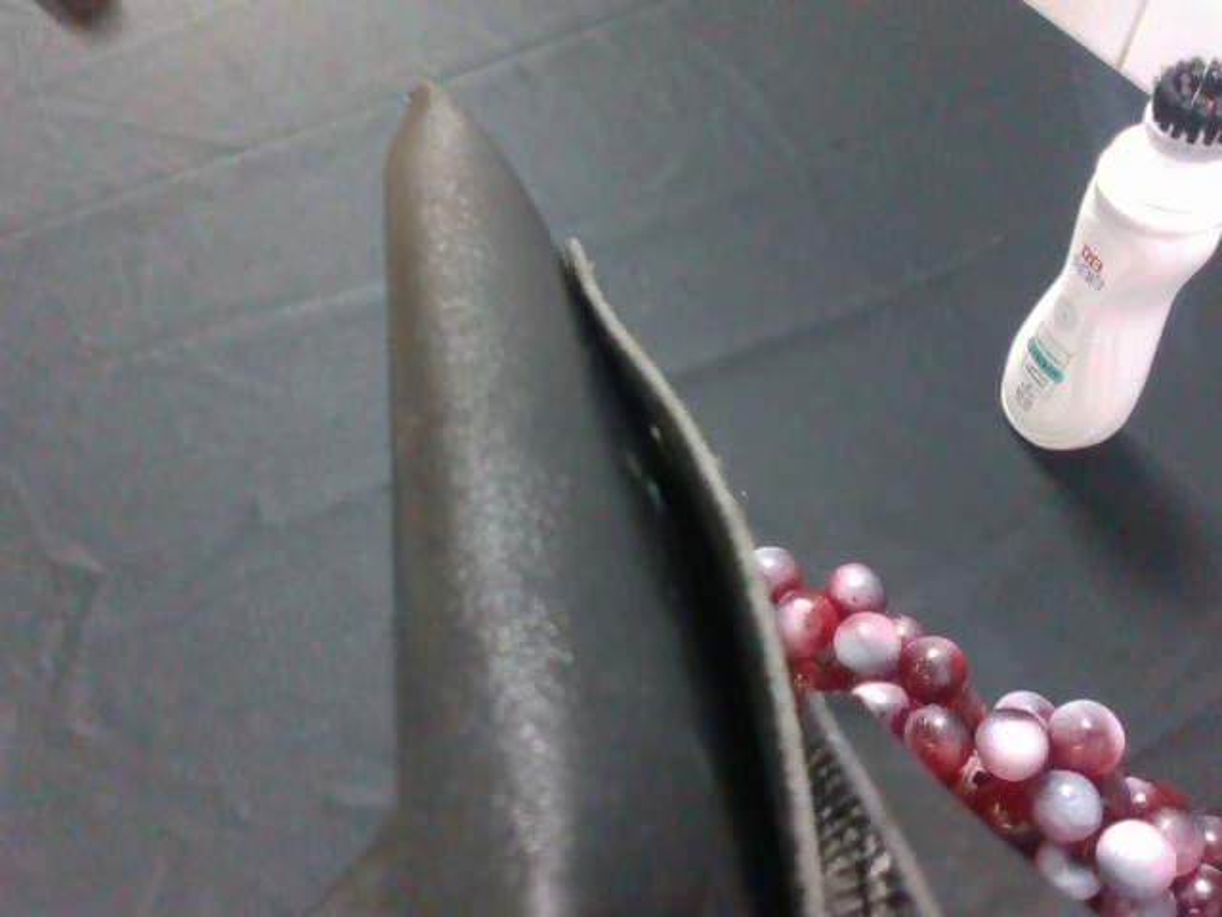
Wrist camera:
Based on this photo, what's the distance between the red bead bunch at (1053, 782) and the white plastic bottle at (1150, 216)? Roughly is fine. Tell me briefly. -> Best guess: 0.16 m.
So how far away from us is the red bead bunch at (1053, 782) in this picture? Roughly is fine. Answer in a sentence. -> It's 0.30 m away.
